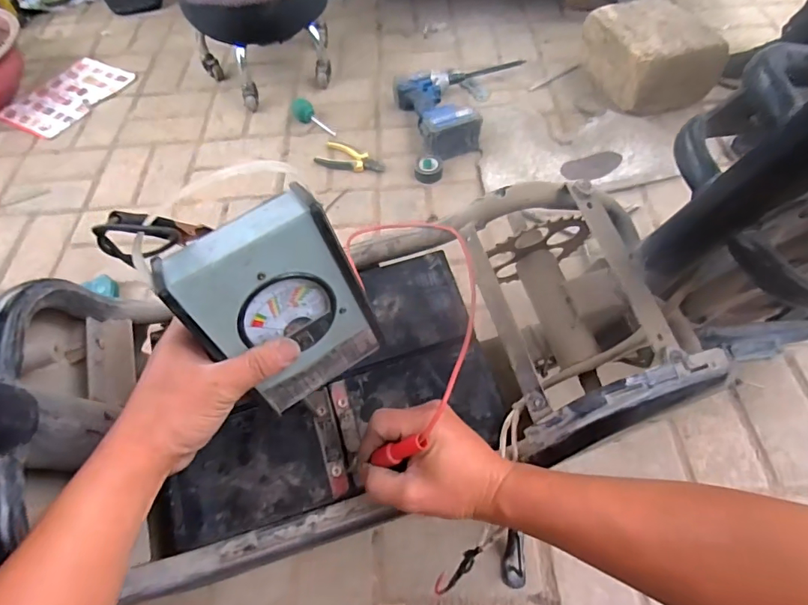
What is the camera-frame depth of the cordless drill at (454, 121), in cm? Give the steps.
Edges: (396, 80), (525, 62)
Physical span across the view ~ 27.9 cm
Span in pixels = sqrt((525 - 396)**2 + (80 - 62)**2) = 130 px
Focal length ~ 470 px
Distance from the camera = focal length * physical span / span in pixels = 470 * 27.9 / 130 = 100.9 cm
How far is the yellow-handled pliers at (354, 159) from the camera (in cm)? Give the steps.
Edges: (314, 158), (383, 170)
Physical span across the view ~ 14.5 cm
Span in pixels = sqrt((383 - 314)**2 + (170 - 158)**2) = 70 px
Distance from the camera = focal length * physical span / span in pixels = 470 * 14.5 / 70 = 97.4 cm
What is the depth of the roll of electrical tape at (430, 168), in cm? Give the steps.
Edges: (413, 169), (443, 169)
Physical span across the view ~ 5.8 cm
Span in pixels = 443 - 413 = 30 px
Distance from the camera = focal length * physical span / span in pixels = 470 * 5.8 / 30 = 90.9 cm
